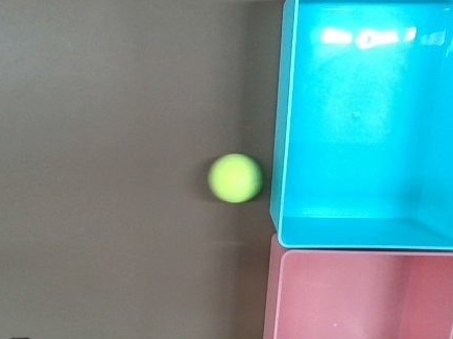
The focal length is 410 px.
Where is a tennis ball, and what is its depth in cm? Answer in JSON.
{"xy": [234, 177], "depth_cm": 54.7}
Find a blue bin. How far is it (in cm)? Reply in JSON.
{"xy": [394, 50], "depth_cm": 53.7}
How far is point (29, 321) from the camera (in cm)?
65.2
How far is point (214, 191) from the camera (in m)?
0.567
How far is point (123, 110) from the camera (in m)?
0.563
